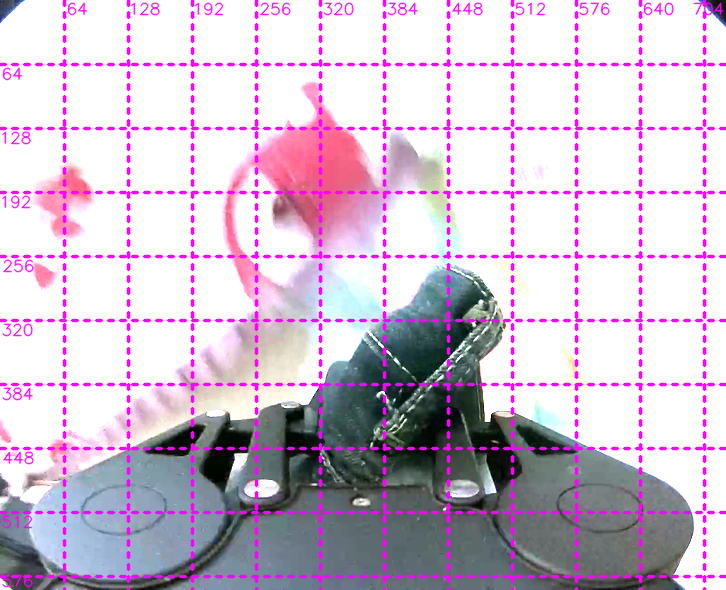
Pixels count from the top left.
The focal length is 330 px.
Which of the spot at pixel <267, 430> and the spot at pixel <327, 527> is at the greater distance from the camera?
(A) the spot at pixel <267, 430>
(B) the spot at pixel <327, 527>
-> A
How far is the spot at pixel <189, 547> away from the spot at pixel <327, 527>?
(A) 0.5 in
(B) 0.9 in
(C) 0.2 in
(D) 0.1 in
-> B
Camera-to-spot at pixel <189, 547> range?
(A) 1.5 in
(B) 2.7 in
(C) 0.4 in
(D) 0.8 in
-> A
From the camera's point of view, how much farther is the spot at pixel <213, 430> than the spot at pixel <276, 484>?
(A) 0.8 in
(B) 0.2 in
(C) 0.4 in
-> A
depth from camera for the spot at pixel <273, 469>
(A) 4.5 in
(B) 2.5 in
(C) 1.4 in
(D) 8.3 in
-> B
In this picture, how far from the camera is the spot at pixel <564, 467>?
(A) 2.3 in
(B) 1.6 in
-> A
